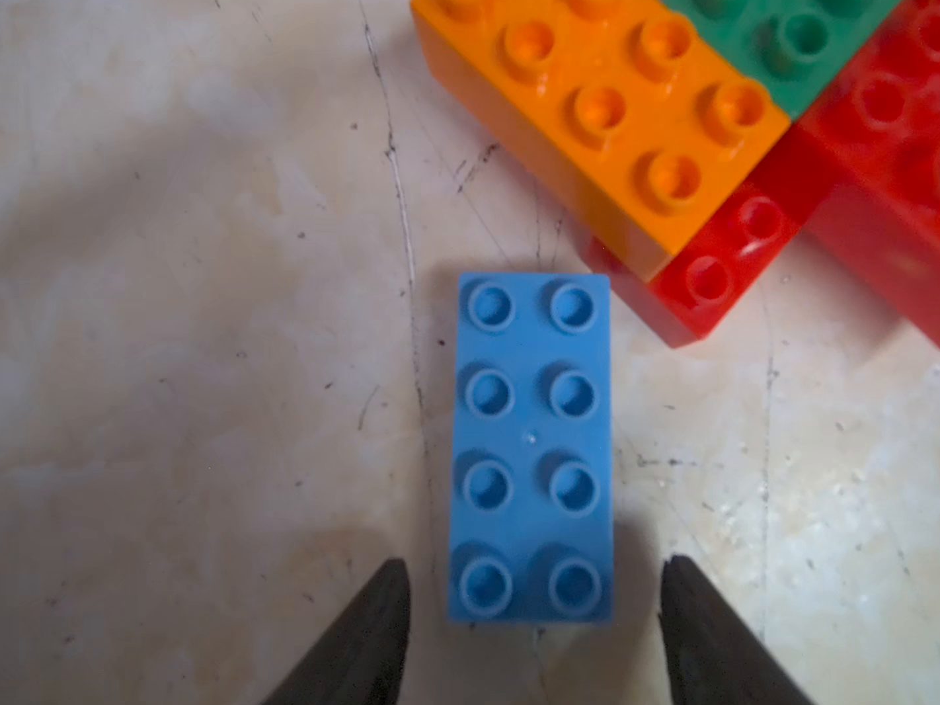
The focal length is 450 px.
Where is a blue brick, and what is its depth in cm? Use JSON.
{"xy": [533, 536], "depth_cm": 8.3}
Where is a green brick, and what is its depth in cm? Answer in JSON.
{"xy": [788, 3], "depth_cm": 7.7}
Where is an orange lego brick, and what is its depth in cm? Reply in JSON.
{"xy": [590, 78], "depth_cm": 7.5}
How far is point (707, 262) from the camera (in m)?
0.087
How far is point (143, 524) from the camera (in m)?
0.103
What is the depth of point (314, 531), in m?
0.103
